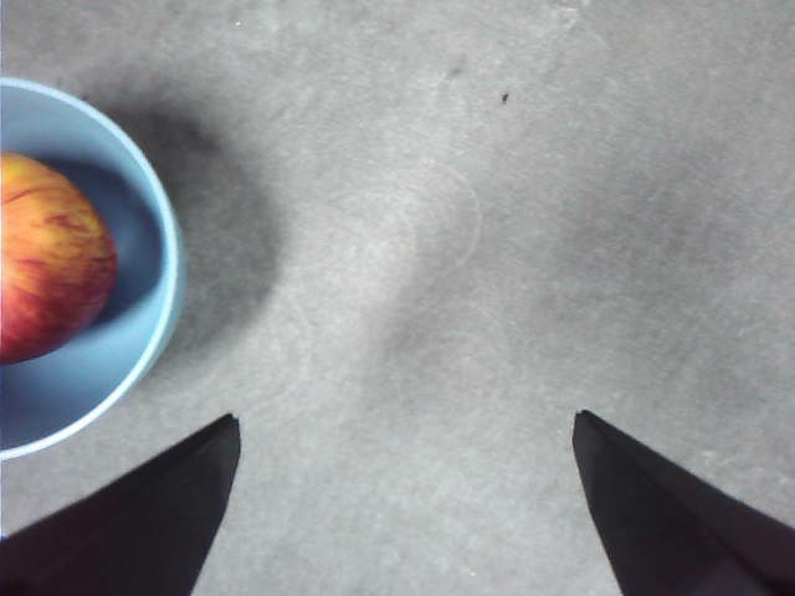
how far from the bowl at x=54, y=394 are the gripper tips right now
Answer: 0.145 m
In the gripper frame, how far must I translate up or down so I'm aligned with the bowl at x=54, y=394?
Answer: 0.031 m down
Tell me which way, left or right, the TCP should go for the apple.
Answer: Left
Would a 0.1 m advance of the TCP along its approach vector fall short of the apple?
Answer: No
